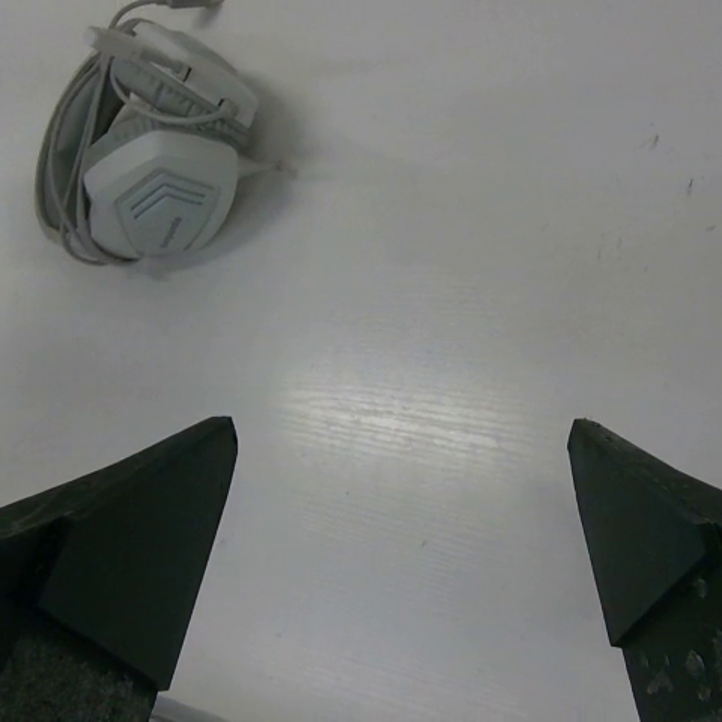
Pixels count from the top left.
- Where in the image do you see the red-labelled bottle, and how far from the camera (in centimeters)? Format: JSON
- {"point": null, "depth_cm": null}
- Locate the headphones and estimate the distance from the camera (centimeters). Format: JSON
- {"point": [154, 196], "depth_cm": 38}
